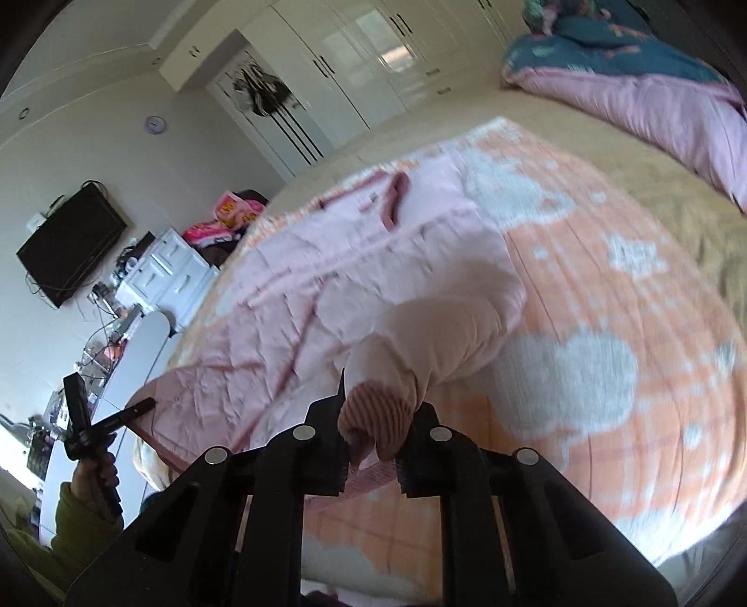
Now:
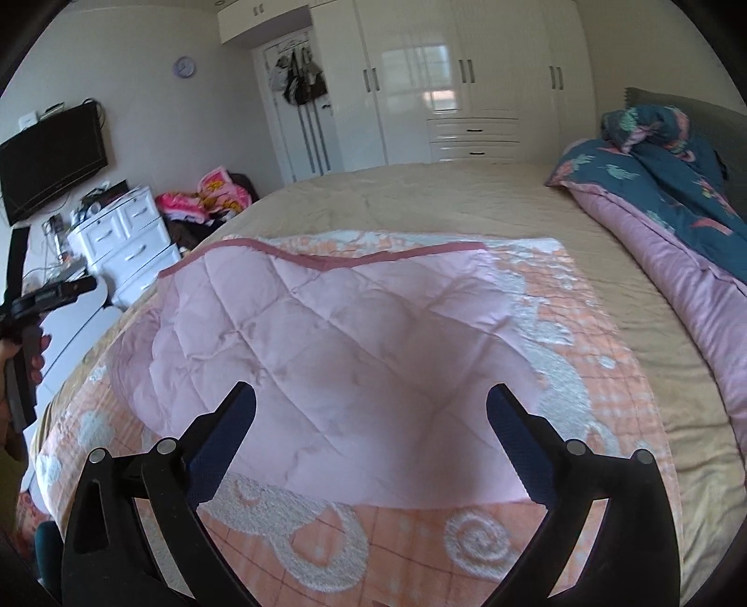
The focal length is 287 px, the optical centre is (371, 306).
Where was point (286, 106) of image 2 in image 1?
[260, 119]
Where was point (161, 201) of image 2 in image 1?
[187, 236]
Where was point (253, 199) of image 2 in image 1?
[266, 203]
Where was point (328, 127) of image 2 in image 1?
[305, 121]
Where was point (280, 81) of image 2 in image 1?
[244, 100]
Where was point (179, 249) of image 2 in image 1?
[218, 267]
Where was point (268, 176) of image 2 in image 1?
[271, 183]
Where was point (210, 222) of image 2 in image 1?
[238, 236]
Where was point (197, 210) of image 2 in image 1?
[223, 231]
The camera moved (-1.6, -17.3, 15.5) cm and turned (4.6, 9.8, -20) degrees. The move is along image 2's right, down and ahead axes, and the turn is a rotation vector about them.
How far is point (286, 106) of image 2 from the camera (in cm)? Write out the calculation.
Match in image 1: (260, 119)
Lens distortion: too large to triangulate
Depth ≈ 255.4 cm
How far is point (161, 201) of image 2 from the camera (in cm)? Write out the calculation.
Match in image 1: (187, 236)
Lens distortion: too large to triangulate
Depth ≈ 136.0 cm
